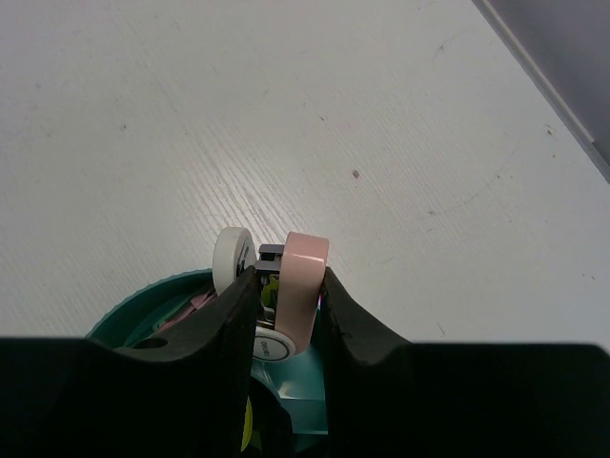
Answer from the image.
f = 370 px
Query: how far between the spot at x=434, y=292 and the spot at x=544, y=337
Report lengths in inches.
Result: Roughly 4 in in a straight line.
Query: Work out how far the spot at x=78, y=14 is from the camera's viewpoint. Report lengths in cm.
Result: Roughly 30 cm.
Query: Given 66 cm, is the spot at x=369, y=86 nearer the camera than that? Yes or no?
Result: yes
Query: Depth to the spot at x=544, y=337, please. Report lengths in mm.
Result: Around 315 mm.
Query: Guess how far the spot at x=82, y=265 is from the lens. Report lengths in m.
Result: It's roughly 0.26 m from the lens.
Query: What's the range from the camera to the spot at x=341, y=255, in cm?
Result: About 30 cm from the camera.
